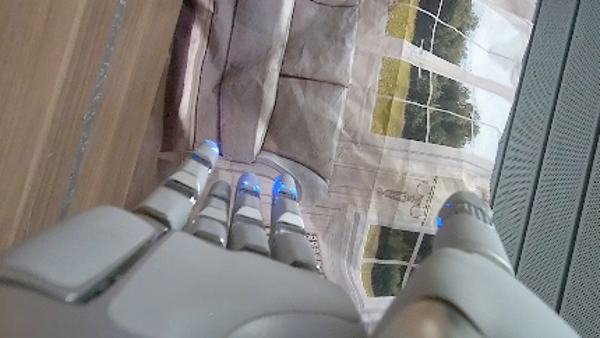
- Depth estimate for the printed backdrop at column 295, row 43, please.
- About 67.0 cm
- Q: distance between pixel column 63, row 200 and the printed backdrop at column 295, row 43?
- About 50.8 cm
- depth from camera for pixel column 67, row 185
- About 32.0 cm
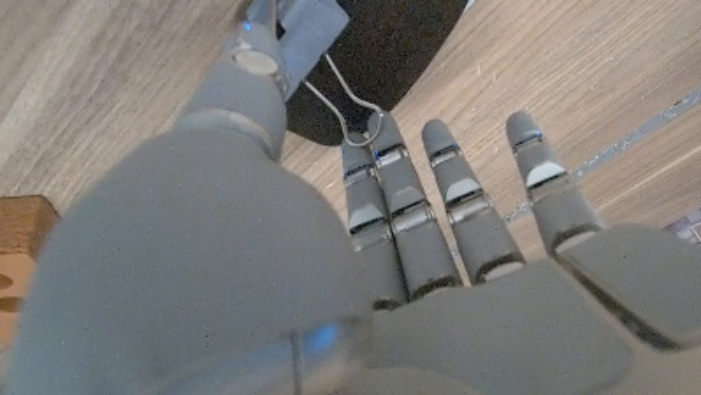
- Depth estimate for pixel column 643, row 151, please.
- About 34.3 cm
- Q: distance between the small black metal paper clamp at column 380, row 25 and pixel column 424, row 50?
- About 2.6 cm
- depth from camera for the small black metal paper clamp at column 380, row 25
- About 18.1 cm
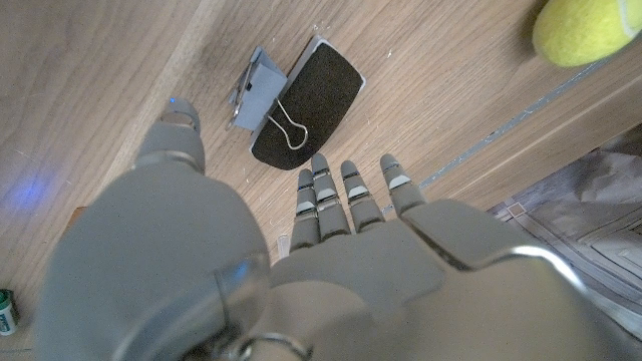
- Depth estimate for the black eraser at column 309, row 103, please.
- About 18.3 cm
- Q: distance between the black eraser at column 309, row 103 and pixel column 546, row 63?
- About 28.3 cm
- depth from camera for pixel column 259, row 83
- About 16.0 cm
